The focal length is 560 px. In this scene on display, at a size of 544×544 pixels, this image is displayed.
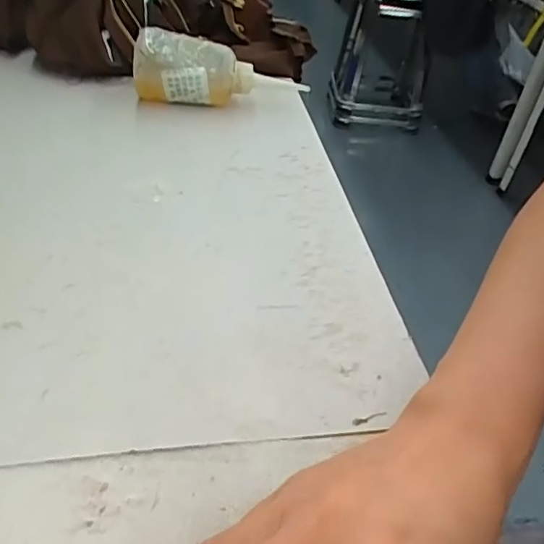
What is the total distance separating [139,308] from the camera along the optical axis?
1.152 feet

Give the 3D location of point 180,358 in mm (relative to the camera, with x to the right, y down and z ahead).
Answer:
(-52, 49, 323)

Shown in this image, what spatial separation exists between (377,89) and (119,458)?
2.267 metres

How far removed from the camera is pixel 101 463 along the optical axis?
0.268 meters

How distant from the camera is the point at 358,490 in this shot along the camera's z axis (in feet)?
0.665

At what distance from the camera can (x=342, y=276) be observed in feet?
1.269

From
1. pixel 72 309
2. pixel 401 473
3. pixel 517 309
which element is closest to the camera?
pixel 401 473

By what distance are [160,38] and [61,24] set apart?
0.100m

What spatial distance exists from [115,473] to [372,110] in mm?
1937

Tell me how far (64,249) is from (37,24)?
303mm

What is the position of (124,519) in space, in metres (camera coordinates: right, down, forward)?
(-0.065, 0.110, 0.250)

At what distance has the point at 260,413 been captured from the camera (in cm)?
29.4

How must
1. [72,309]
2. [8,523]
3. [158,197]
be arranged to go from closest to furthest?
[8,523] → [72,309] → [158,197]

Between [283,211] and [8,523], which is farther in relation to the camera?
[283,211]

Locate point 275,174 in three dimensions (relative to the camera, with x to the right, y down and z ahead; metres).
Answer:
(0.003, -0.083, 0.482)

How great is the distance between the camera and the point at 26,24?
0.575m

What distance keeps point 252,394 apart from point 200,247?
138 millimetres

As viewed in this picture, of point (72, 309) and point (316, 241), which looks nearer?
point (72, 309)

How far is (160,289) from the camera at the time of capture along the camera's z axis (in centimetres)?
36.4

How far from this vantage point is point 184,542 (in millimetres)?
243

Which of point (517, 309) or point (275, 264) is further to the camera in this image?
point (275, 264)

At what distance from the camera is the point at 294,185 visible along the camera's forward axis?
47.4 cm

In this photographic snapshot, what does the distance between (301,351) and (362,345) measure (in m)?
0.038
